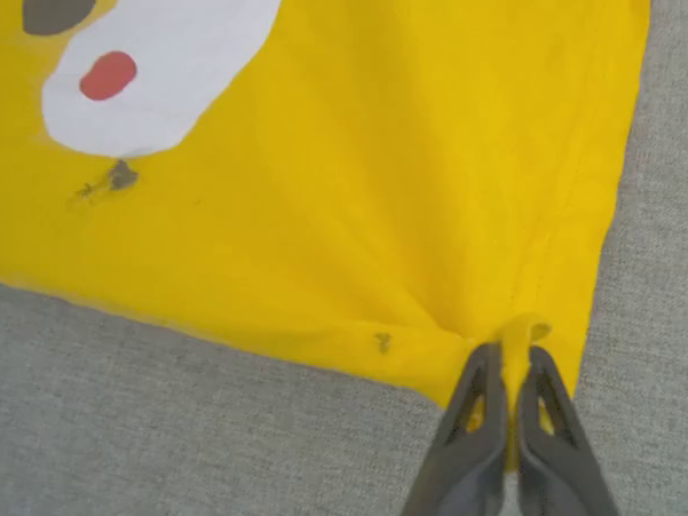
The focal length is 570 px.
| sensor-to-spot at (357, 359) distance | 141mm. |
| sensor-to-spot at (508, 149) distance | 155mm. |
| sensor-to-spot at (350, 277) distance | 156mm. |
| sensor-to-spot at (301, 386) distance | 161mm. |
| sensor-to-spot at (20, 330) distance | 201mm. |
| sensor-to-spot at (63, 238) distance | 202mm. |
| the spot at (163, 458) depth value | 169mm. |
| the spot at (508, 149) to the spot at (350, 277) straight line | 56mm. |
